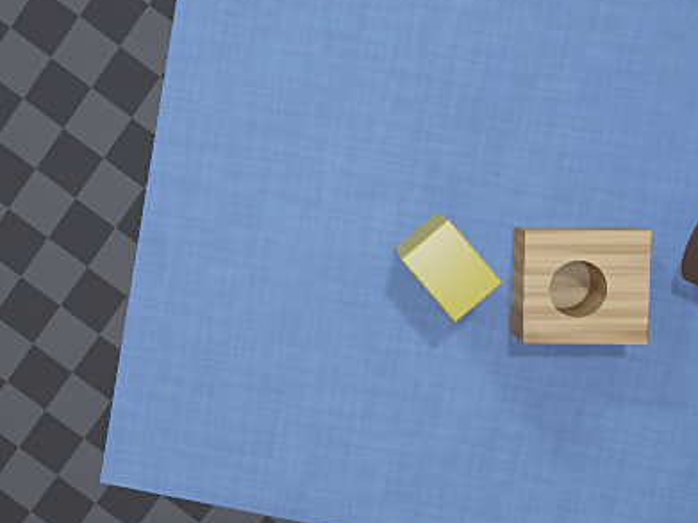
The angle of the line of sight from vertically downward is 5 degrees.
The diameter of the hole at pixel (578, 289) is 3.1 centimetres.
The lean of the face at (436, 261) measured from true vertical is 90 degrees.
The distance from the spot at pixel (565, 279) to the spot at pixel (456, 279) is 10.8 centimetres.
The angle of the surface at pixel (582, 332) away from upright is 90 degrees.
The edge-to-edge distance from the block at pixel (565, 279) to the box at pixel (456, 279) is 1.7 centimetres.
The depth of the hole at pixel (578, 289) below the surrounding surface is 3.9 centimetres.
